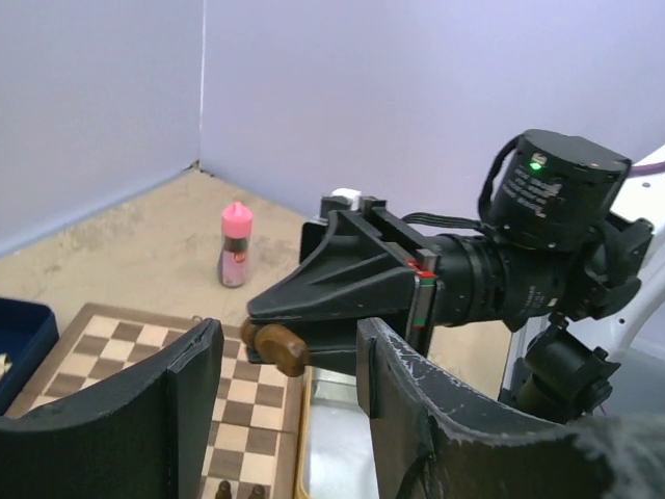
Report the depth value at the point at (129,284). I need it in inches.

Approx. 25.2 inches.

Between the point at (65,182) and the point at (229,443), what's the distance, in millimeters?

Approx. 536 millimeters.

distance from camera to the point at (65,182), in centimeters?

Approx. 72.5 centimeters.

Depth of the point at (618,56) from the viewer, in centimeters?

Approx. 61.5 centimeters.

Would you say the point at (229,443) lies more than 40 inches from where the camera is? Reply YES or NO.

NO.

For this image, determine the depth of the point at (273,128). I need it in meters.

Approx. 0.908 meters.

